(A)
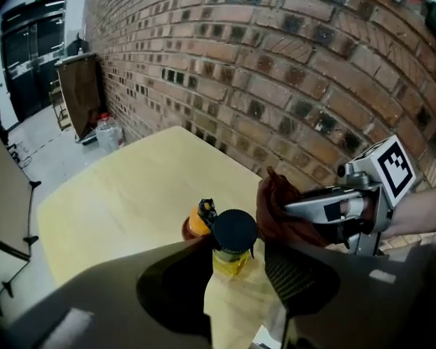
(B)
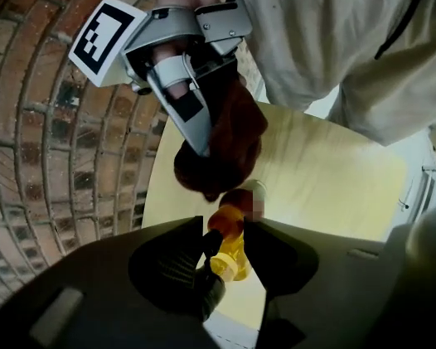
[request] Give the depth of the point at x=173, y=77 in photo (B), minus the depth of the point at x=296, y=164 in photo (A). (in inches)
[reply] -10.0 inches
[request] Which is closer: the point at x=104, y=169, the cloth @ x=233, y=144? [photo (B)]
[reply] The cloth @ x=233, y=144
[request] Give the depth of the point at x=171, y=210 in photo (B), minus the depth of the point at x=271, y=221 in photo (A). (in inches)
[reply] 8.4 inches
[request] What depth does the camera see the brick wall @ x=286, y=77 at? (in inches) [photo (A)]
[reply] 9.2 inches
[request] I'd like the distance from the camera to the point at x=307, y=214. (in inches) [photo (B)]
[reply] 7.9 inches
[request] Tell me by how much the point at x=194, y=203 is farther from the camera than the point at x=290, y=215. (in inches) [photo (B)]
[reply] 3.8 inches
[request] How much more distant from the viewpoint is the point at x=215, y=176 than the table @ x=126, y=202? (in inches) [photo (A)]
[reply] 4.5 inches
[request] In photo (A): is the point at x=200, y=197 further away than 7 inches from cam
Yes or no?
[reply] Yes
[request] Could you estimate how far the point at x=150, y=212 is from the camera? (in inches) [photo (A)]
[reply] 11.2 inches
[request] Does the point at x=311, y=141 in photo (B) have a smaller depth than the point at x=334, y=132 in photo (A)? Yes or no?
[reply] Yes
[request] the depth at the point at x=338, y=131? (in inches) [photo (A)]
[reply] 8.5 inches
